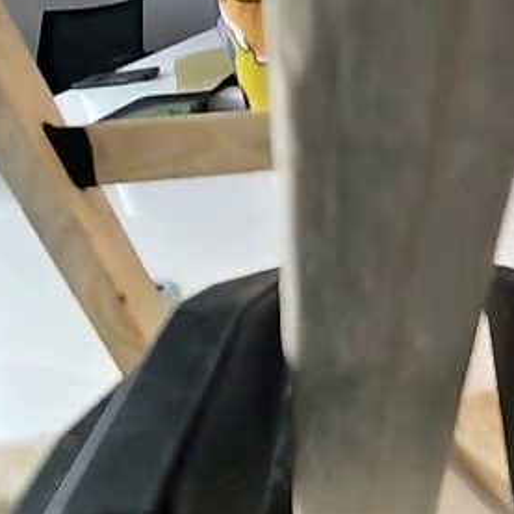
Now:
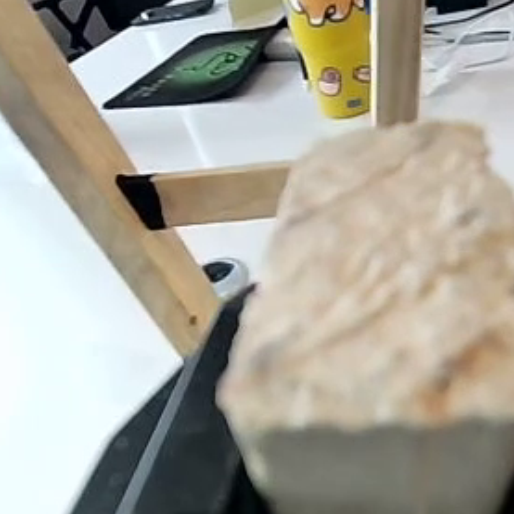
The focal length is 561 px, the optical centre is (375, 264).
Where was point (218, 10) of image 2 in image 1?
[163, 77]
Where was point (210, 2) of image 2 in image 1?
[156, 71]
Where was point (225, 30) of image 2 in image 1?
[169, 93]
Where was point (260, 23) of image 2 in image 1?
[205, 86]
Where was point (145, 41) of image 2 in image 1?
[84, 102]
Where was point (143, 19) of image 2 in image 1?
[85, 83]
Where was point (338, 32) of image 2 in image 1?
hidden
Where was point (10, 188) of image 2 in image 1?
out of view
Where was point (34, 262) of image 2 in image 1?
out of view
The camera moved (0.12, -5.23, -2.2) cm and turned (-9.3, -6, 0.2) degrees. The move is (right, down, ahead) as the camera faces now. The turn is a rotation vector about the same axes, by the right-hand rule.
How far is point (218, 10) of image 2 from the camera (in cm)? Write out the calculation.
Same point in image 1: (163, 77)
Lens distortion: small
Without the rotation = (163, 77) rotated by (9.3, 6, -0.2) degrees = (215, -22)
Parallax in y = -22 - 10 = -32 px
Pixels from centre = -22 - 264 = -286 px
Depth = (focal length · move down - pixels from centre · move ahead) / parallax = (561 · (-5.23) - (-286) · (-2.2)) / (-32) = (-2934.03 - 629.2) / (-32) = -3563.23 / (-32) = 111.4 cm
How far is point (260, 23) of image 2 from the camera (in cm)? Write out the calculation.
Same point in image 1: (205, 86)
Lens distortion: small
Without the rotation = (205, 86) rotated by (9.3, 6, -0.2) degrees = (258, -14)
Parallax in y = -14 - 23 = -37 px
Pixels from centre = -14 - 264 = -278 px
Depth = (focal length · move down - pixels from centre · move ahead) / parallax = (561 · (-5.23) - (-278) · (-2.2)) / (-37) = (-2934.03 - 611.6) / (-37) = -3545.63 / (-37) = 95.8 cm
